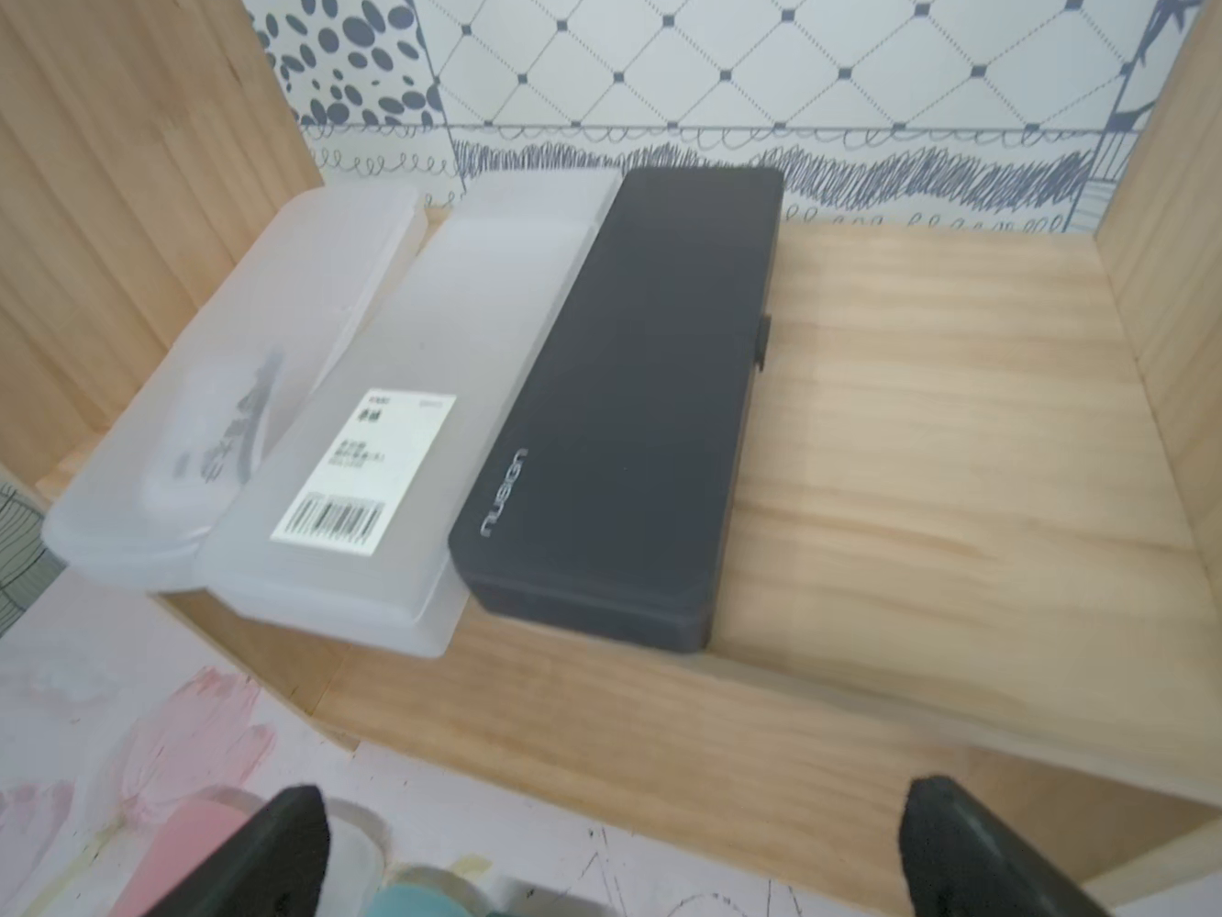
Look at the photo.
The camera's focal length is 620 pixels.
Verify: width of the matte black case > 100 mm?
nope

